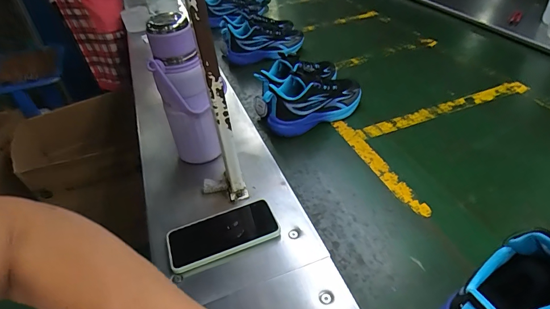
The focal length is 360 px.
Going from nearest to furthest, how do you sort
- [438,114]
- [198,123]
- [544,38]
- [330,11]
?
[198,123] < [438,114] < [544,38] < [330,11]

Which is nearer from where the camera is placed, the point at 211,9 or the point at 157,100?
the point at 157,100

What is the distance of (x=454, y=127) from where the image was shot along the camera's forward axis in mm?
719

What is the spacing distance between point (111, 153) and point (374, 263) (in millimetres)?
893

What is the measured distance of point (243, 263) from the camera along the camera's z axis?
0.510 meters

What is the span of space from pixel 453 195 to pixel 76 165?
1046 mm

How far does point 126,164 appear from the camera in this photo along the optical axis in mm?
1123

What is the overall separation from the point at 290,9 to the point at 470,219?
113.8 cm

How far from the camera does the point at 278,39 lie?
1024mm

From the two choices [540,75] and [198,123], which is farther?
[540,75]

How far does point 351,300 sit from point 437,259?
0.149 m

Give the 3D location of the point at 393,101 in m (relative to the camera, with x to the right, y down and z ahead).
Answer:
(0.366, -0.162, 1.107)

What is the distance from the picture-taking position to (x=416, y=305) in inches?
17.93

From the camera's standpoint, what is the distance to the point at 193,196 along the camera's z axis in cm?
62.2

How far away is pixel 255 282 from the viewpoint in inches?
18.93

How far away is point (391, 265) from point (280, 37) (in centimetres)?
73.1

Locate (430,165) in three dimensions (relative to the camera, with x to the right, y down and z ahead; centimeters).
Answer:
(28.3, 2.0, 65.0)

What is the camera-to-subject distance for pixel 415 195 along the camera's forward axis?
59.0cm

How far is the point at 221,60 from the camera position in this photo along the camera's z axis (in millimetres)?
1080

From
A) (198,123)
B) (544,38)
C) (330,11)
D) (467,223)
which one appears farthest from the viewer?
(330,11)

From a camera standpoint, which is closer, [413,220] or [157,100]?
[413,220]

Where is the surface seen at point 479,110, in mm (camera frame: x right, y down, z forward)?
(429, -93, 753)

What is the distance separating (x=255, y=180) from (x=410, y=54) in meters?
0.669
